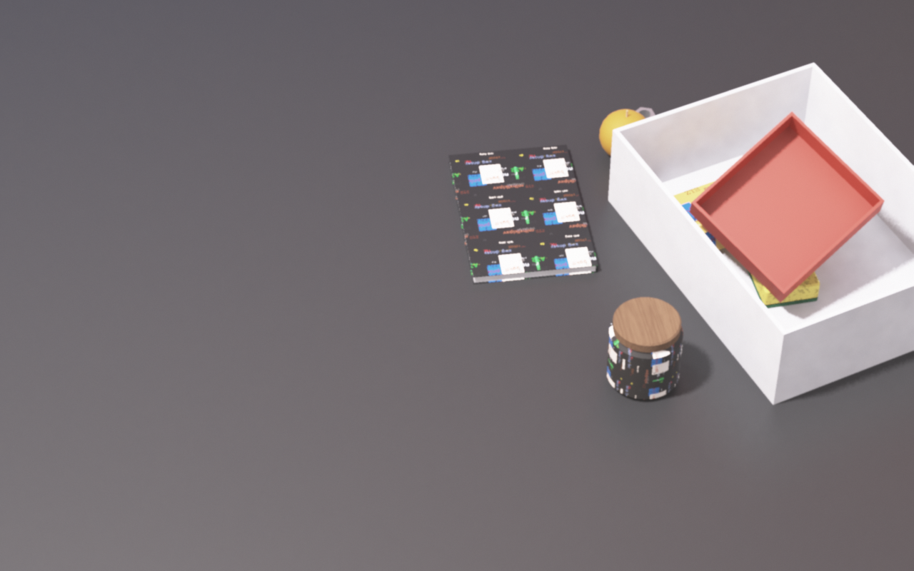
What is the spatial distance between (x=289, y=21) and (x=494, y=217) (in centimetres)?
50.7

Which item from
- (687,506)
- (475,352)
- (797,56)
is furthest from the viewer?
(797,56)

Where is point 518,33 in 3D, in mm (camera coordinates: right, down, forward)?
(87, -353, 3202)

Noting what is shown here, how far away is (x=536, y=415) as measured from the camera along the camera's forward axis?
269.2 centimetres

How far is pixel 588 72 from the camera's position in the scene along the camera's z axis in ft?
10.308

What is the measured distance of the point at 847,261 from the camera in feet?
9.426

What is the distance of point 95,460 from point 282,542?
0.253 metres

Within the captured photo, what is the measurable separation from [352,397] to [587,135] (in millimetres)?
561

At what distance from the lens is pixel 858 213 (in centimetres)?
281.3

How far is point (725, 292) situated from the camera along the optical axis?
272.6 cm

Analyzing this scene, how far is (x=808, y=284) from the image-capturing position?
2.801 m

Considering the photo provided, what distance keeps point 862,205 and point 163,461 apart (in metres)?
0.911

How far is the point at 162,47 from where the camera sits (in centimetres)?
317.9

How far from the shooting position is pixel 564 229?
2899 mm

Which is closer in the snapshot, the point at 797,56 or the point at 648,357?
the point at 648,357

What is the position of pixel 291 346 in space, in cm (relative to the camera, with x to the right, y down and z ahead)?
(-20.1, 7.4, 277.0)

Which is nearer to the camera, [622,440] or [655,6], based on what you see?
[622,440]
